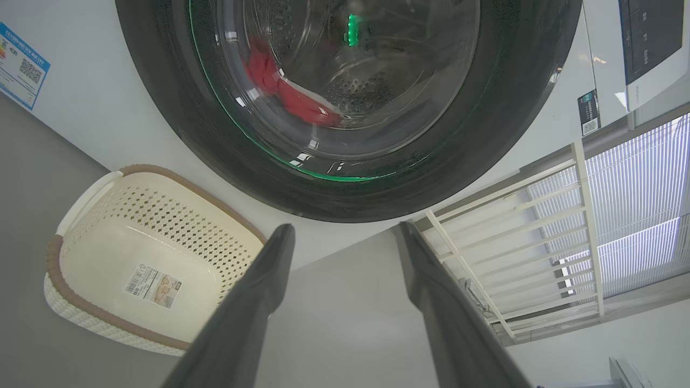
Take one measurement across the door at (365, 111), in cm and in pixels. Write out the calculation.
True span ≈ 46.3 cm
Opposite edges: (160, 111), (538, 111)
Span in the image = 538 − 160 = 378 px
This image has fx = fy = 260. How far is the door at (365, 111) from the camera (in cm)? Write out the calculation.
Distance = focal length × true span / span in the image = 260 × 46.3 / 378 = 31.8 cm
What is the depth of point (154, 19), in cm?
27.3
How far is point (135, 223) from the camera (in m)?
0.451
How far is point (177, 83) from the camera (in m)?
0.315
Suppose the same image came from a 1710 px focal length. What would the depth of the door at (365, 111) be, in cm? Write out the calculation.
Distance = focal length × true span / span in the image = 1710 × 46.3 / 378 = 209.5 cm
